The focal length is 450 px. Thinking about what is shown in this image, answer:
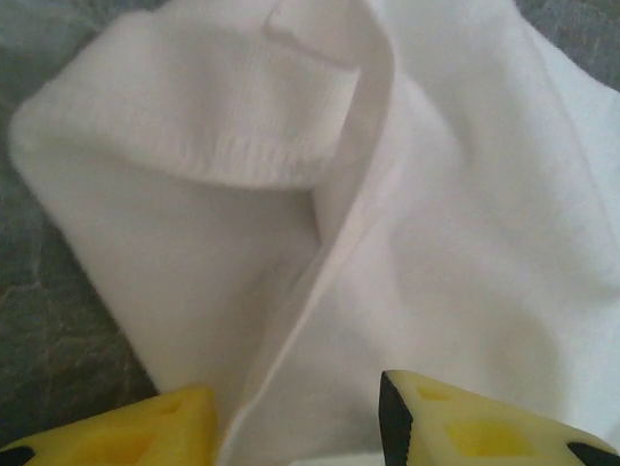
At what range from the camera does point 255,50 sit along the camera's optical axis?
0.307 feet

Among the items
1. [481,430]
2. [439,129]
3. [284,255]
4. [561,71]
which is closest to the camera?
[481,430]

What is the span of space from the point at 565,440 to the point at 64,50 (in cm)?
9.6

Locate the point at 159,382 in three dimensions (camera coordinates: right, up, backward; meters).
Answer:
(-0.031, -0.031, -0.091)

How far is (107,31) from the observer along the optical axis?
0.074m

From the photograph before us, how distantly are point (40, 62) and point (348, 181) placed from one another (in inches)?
2.78

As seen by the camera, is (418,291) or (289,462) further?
(418,291)

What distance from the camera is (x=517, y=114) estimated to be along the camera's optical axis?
139 millimetres

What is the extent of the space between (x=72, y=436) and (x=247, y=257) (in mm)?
49

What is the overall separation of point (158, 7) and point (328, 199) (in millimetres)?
57

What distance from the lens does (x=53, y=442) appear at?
6.5cm

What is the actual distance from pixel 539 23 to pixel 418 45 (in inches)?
2.32

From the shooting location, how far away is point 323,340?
115 millimetres

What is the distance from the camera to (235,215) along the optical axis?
9.9cm

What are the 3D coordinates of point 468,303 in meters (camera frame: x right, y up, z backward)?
(0.049, -0.022, -0.141)

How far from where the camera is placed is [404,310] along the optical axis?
0.428ft

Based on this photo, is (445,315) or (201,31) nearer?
(201,31)

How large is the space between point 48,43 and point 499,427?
92 mm

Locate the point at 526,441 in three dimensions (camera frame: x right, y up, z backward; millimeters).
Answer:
(31, -30, -66)

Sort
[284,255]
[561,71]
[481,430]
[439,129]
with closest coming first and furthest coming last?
[481,430] → [284,255] → [439,129] → [561,71]

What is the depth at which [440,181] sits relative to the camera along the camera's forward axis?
13.5 centimetres

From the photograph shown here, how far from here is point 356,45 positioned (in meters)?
0.111

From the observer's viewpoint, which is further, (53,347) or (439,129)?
(439,129)
